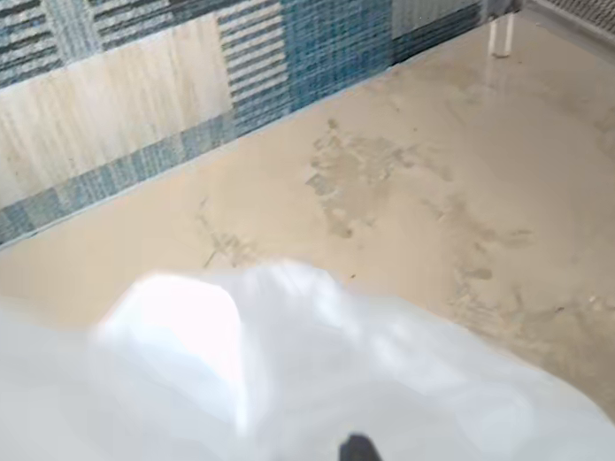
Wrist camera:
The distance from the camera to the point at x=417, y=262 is 47.1 centimetres.
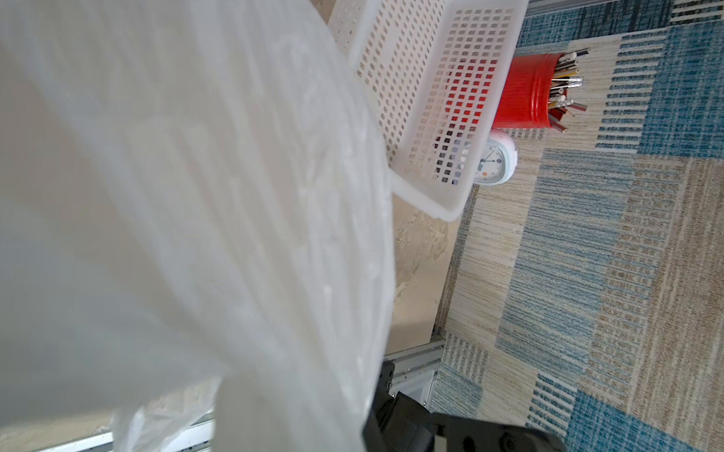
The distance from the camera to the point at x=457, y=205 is 42.2 centimetres.
